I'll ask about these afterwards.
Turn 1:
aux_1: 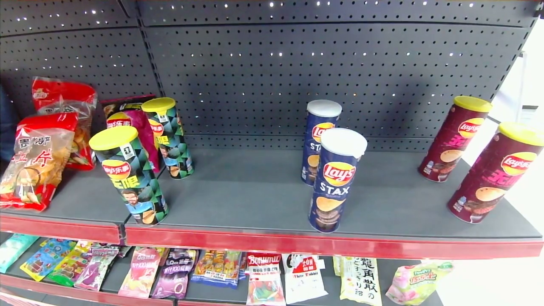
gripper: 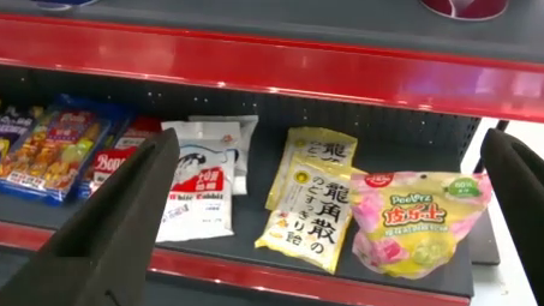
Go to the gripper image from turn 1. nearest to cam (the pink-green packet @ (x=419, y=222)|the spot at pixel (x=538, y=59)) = spot at pixel (x=538, y=59)
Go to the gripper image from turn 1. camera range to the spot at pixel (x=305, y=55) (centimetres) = 28
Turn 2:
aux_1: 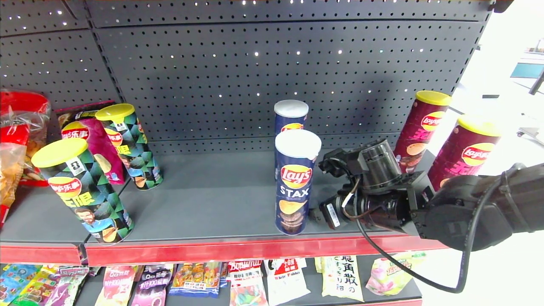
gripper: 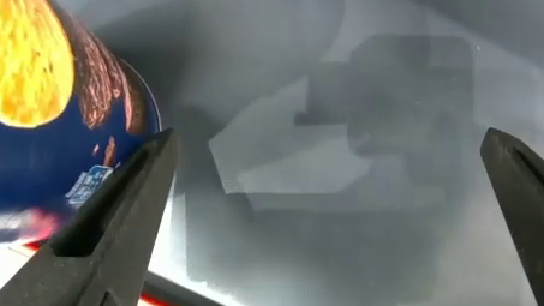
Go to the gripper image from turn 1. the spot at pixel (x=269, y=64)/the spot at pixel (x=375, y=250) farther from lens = spot at pixel (x=375, y=250)
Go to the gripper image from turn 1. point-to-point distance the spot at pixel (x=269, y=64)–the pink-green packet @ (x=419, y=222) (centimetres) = 34
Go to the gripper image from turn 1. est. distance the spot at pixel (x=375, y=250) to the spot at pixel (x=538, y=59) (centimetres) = 37
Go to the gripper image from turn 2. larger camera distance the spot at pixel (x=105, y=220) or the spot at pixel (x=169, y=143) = spot at pixel (x=169, y=143)
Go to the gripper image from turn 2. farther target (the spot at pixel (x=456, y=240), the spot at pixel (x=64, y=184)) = spot at pixel (x=456, y=240)
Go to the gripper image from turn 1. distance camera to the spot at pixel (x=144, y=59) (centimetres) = 32
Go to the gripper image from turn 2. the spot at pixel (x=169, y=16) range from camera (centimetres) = 16
